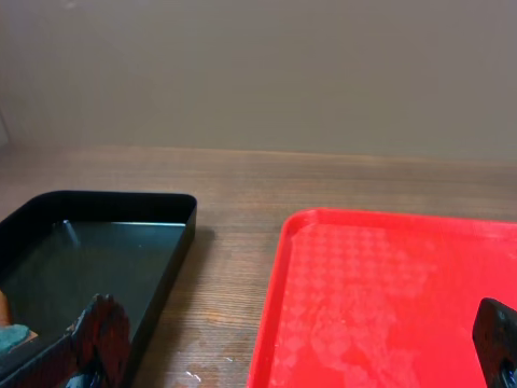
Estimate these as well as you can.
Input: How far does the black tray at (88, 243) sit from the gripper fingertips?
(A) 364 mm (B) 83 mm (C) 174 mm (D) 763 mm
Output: A
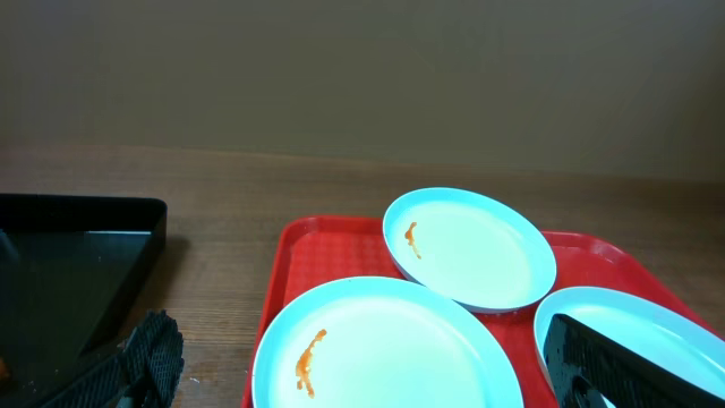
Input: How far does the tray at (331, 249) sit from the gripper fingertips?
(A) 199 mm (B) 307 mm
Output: B
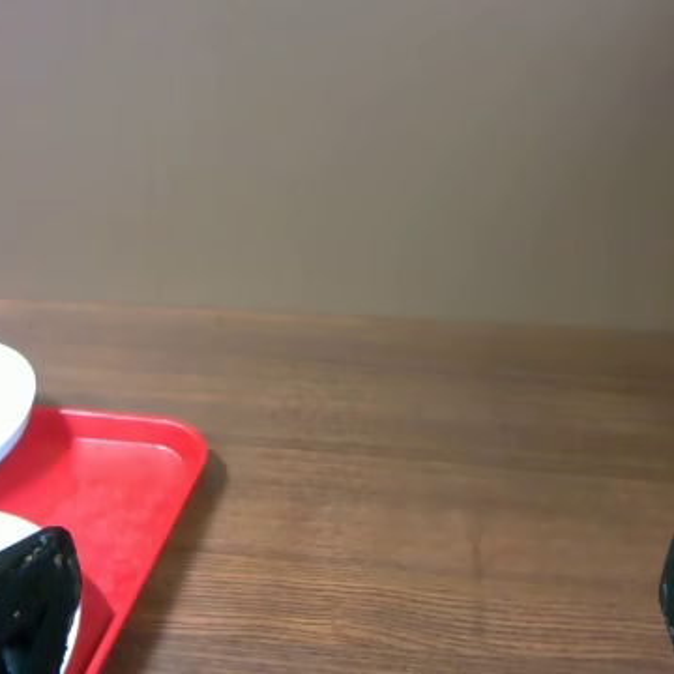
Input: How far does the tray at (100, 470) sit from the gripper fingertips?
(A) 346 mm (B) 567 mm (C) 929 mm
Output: A
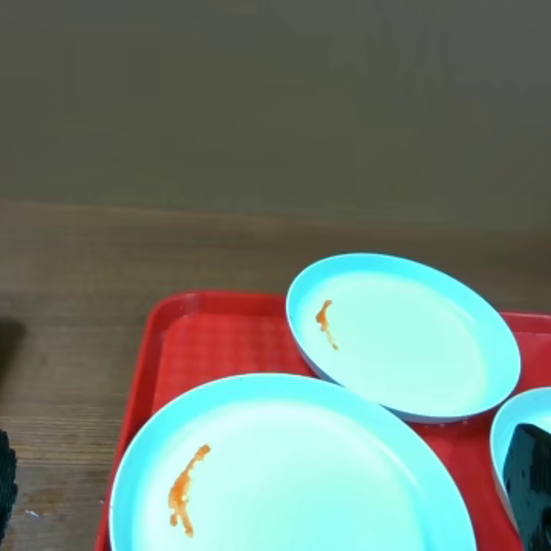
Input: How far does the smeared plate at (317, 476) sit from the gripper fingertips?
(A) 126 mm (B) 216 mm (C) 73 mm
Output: B
